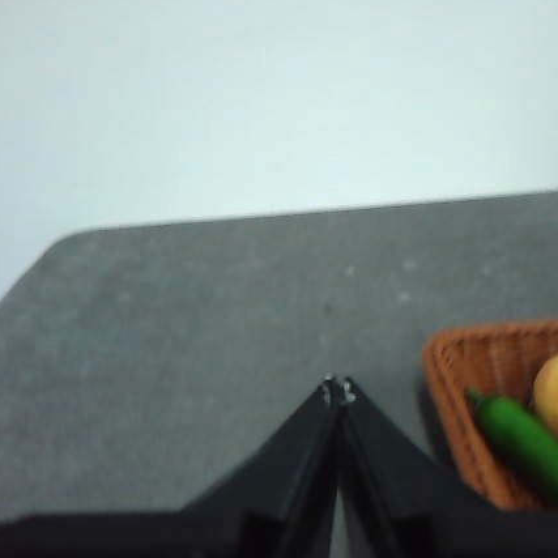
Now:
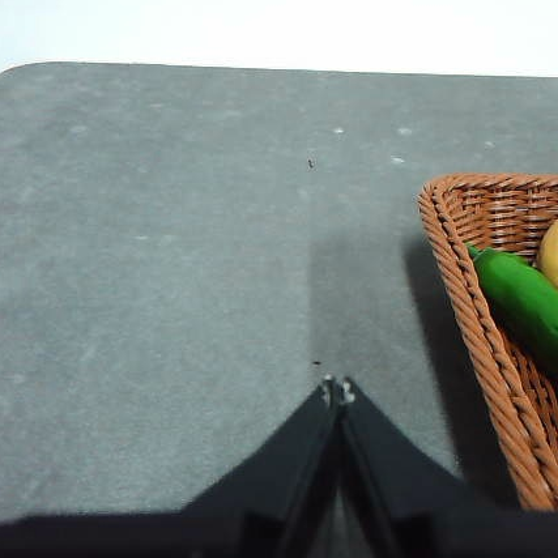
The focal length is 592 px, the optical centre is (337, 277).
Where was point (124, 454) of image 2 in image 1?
out of view
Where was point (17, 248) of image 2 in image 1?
[83, 425]
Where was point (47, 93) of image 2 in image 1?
[93, 262]
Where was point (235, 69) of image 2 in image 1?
[254, 217]
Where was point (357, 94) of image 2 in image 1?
[364, 231]
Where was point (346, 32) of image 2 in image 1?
[349, 175]
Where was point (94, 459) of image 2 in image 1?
out of view
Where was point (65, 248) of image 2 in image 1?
[124, 421]
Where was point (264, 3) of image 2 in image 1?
[275, 160]
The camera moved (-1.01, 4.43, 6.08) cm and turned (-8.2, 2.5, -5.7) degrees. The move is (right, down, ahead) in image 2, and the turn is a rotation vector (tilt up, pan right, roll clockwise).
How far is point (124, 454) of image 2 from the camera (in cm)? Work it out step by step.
In image 1: out of view, so can't triangulate
Depth by eye ≈ 25.1 cm
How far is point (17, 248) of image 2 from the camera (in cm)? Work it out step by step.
In image 1: (83, 425)
Lens distortion: small
Corrected for the turn = (83, 425) rotated by (8.2, -2.5, 5.7) degrees = (49, 313)
Disparity in y = 313 − 248 = 65 px
Pixels from centre = 313 − 277 = 36 px
Depth = (focal length × move down − pixels from centre × move ahead) / disparity = (592 × 4.43 − 36 × 6.08) / 65 = (2622.56 − 218.88) / 65 = 2403.68 / 65 = 37.0 cm
